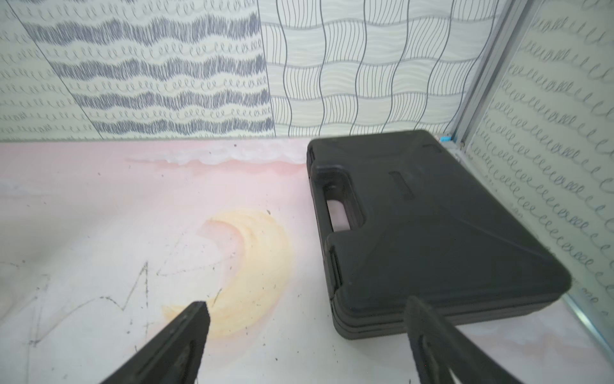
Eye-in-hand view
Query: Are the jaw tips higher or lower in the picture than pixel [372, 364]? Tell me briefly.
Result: The jaw tips are higher in the picture.
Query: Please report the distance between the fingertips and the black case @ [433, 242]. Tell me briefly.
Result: The fingertips are 14.8 cm from the black case.
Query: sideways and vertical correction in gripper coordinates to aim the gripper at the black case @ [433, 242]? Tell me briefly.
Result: You'd move 11.3 cm right and 3.7 cm down.
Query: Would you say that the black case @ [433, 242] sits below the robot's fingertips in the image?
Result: No.
